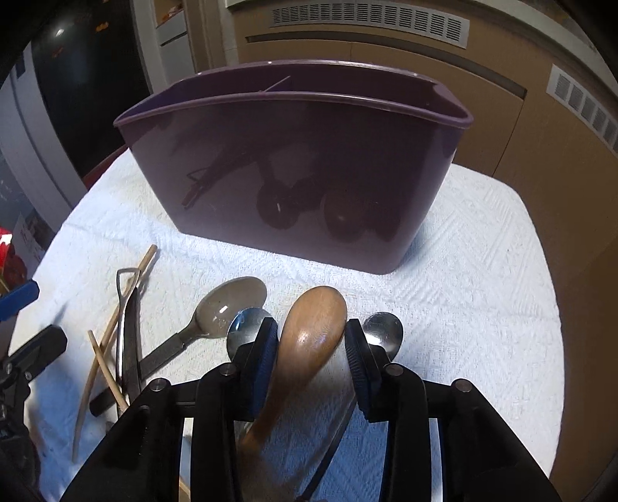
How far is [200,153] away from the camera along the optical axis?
9.7cm

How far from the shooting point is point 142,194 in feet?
0.668

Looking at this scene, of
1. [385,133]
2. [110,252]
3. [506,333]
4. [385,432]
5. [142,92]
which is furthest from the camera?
[142,92]

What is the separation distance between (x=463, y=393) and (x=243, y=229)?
142 millimetres

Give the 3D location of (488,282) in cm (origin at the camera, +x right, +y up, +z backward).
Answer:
(13.1, -1.5, -13.9)

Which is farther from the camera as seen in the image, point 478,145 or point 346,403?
point 478,145

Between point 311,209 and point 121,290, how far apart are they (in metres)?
0.157

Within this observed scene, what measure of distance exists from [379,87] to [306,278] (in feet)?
0.421

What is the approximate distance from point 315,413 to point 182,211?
0.150m

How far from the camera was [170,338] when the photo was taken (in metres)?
0.122

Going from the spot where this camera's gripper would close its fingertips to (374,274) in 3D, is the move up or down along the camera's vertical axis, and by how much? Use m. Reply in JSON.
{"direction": "up", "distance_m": 0.028}

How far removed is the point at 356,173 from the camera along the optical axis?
88mm

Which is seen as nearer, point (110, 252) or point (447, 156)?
point (447, 156)

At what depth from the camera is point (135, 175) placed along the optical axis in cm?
22.8

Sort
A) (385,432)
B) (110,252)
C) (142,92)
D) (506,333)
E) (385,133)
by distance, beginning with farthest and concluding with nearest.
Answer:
(142,92) > (110,252) > (506,333) > (385,432) > (385,133)

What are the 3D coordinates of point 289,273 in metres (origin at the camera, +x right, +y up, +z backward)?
(-0.013, -0.007, -0.149)

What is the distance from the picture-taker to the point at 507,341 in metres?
0.114

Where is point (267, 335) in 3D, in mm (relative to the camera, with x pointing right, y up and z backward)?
(-19, -33, -102)

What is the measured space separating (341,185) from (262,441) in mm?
127

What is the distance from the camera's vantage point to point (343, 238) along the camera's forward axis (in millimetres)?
126

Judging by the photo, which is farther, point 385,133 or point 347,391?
point 347,391

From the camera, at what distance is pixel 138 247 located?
164mm

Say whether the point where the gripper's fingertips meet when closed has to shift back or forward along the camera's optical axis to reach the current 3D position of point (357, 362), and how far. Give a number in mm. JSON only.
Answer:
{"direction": "back", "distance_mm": 42}

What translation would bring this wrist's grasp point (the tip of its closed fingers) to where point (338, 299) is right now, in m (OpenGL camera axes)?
(0.014, 0.017, 0.007)

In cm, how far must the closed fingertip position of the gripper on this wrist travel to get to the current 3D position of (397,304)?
5.3

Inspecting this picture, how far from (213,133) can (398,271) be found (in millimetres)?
132

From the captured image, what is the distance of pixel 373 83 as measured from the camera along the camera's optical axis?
0.361ft
